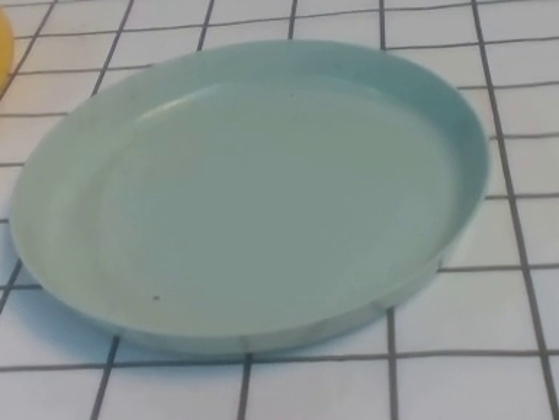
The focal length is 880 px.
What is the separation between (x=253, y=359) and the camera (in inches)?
11.87

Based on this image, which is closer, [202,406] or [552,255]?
[202,406]

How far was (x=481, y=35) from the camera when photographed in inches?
17.57

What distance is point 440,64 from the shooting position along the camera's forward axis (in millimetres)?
431

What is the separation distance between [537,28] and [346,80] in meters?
0.109

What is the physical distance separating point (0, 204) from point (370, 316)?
0.179 meters

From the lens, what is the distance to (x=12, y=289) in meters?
0.345

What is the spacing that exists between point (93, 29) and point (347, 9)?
14.3 centimetres

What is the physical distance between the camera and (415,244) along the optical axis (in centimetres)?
33.1

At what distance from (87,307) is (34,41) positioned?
0.225 m

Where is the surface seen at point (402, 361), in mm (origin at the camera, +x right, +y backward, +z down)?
(41, -294, 51)

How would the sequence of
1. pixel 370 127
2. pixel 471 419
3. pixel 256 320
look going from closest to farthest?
1. pixel 471 419
2. pixel 256 320
3. pixel 370 127

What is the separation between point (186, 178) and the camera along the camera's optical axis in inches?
14.89

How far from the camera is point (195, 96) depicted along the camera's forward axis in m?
0.422

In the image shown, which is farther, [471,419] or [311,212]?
[311,212]

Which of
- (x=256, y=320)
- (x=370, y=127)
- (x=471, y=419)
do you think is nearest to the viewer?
(x=471, y=419)

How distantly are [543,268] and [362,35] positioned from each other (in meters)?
0.188

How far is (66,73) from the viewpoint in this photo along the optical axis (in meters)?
0.467

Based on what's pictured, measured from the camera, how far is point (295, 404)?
0.286m

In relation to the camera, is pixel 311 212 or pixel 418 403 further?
pixel 311 212

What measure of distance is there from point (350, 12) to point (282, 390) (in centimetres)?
25.5

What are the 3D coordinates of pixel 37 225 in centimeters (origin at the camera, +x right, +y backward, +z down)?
(-9.6, -35.4, 0.6)

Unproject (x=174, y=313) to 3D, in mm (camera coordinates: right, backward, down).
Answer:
(-38, -321, 38)
